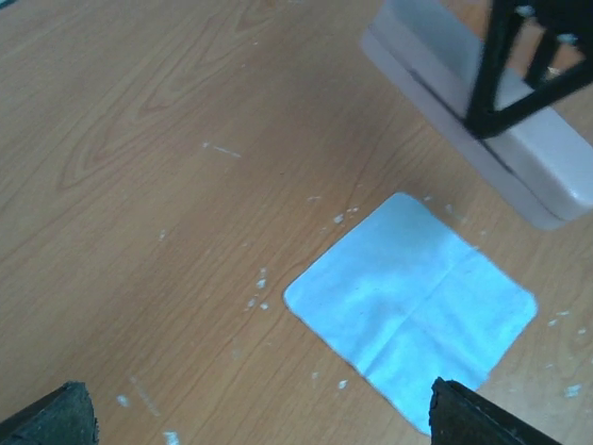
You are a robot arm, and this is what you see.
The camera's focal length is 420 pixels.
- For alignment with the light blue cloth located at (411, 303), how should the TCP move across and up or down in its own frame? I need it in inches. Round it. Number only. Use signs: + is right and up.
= +4, -3
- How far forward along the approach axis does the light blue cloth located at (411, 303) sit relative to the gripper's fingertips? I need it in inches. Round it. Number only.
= 7
